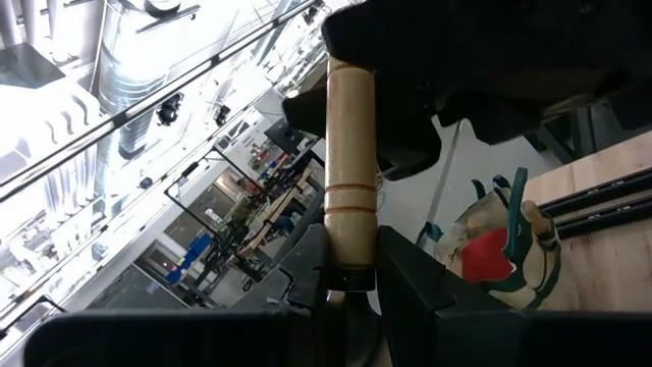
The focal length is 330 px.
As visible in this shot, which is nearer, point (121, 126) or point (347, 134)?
point (347, 134)

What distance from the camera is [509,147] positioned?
2.592m

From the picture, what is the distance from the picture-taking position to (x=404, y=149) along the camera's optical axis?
0.155 meters

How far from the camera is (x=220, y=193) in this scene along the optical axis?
14.793ft

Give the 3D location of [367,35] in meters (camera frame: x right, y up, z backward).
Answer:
(0.011, 0.041, -0.089)

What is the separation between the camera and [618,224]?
0.463 metres

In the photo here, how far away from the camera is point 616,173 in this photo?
0.507 metres

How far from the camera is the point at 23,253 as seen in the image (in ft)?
11.249

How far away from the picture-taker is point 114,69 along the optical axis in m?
2.848

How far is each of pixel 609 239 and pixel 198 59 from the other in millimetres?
4117

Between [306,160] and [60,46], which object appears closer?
[60,46]

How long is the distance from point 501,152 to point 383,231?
2.899 metres

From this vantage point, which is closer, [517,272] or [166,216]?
[517,272]

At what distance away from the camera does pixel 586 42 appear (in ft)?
0.307

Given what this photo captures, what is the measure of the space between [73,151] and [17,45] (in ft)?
3.244

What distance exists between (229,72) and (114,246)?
2.782m

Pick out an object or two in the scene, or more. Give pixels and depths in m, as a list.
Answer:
- wooden handle (346, 254): 0.094 m

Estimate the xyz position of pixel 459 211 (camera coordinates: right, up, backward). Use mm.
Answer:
(1012, -193, -2520)
